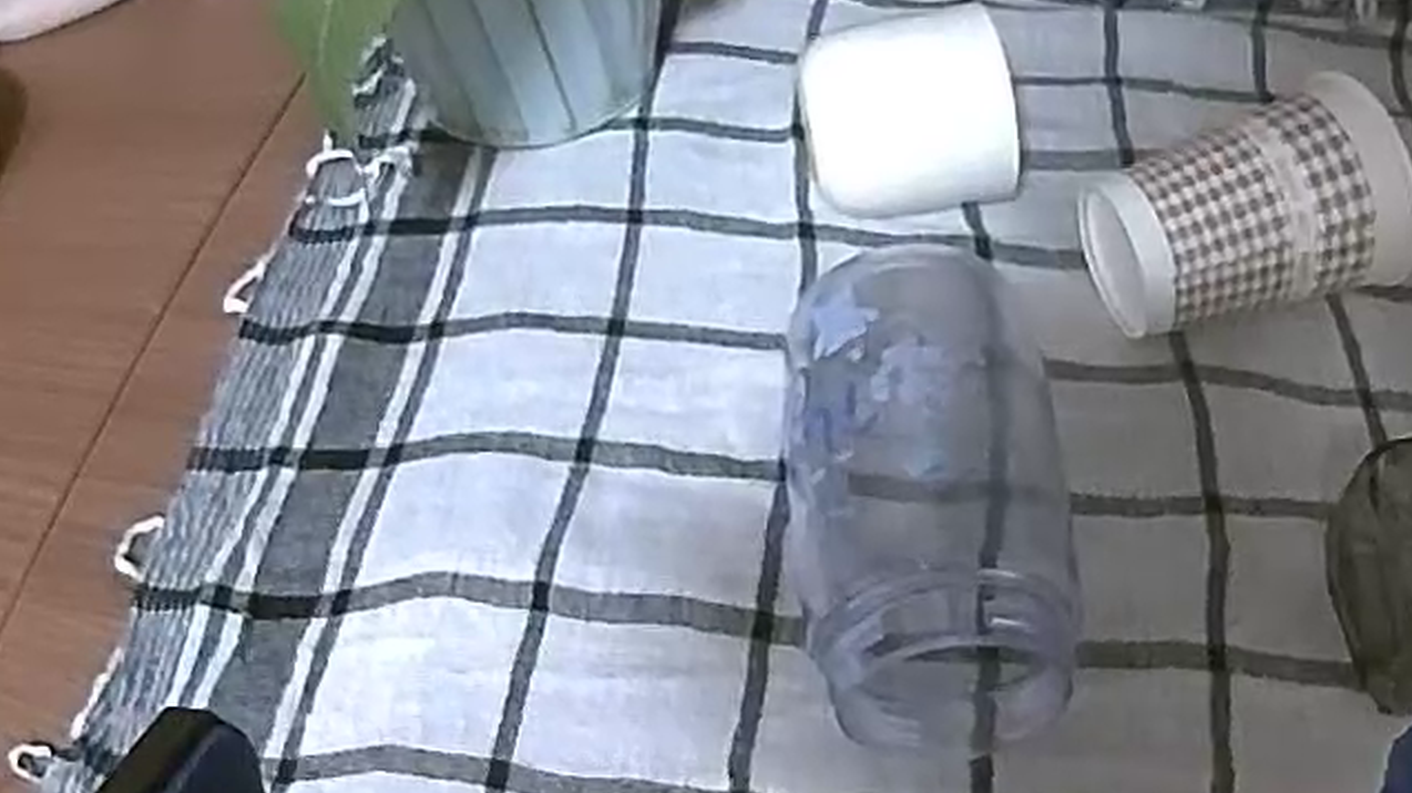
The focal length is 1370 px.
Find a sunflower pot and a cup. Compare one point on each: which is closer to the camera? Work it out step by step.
Sunflower pot: at (535, 32), depth ≈ 46.6 cm
Cup: at (929, 512), depth ≈ 30.4 cm
Depths: 30.4 < 46.6
Closer: cup
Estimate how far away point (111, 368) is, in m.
0.437
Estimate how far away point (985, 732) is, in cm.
33.0
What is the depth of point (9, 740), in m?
0.332
